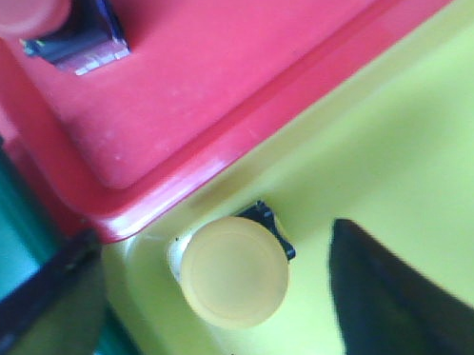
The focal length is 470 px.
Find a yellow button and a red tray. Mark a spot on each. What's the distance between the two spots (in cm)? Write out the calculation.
Yellow button: pixel (235, 267), depth: about 16.2 cm
Red tray: pixel (249, 14), depth: about 24.3 cm
Offset across the image: about 10.8 cm
Depth offset = 24.3 - 16.2 = 8.1 cm
Total distance = sqrt(offset across the image^2 + depth offset^2) = sqrt(10.8^2 + 8.1^2) = 13.5 cm
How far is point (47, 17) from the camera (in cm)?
17.7
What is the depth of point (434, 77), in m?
0.231
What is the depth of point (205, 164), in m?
0.210
